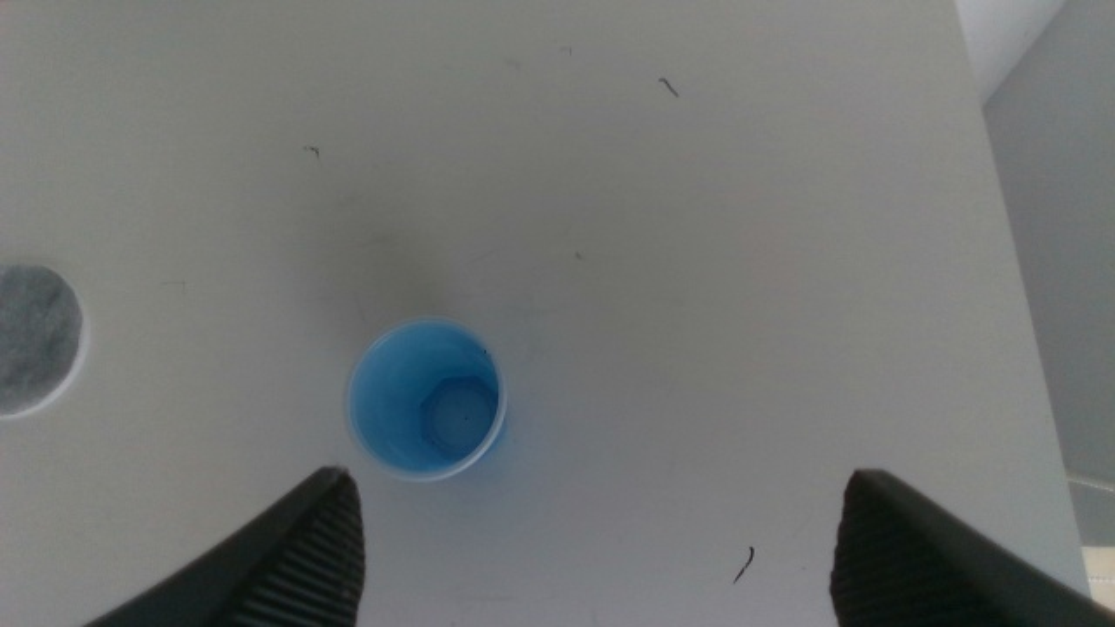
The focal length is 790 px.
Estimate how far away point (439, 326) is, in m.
0.362
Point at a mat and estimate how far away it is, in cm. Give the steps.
Position in the image: (32, 337)
Endpoints: (45, 267), (45, 406)
Size in the image = 406 - 267 = 139 px
True size ≈ 7.9 cm
Distance from the camera = focal length · true size / size in the image = 790 · 7.9 / 139 = 44.9 cm
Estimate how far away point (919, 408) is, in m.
0.402
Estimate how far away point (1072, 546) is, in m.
0.377
